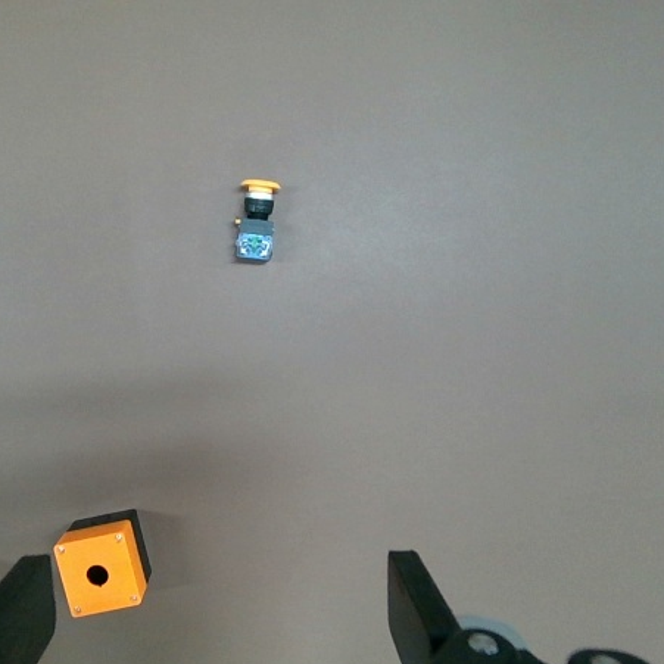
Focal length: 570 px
The gripper needs to line up with the orange box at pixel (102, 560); what side-to-side move does that take? Roughly is fine. Reply in plain English.
For the fingers to line up with the orange box, the hand should shift 0.14 m to the left.
Camera distance of the orange box? Roughly is fine. Reply in plain English.
The z-distance from the camera to the orange box is 0.56 m.
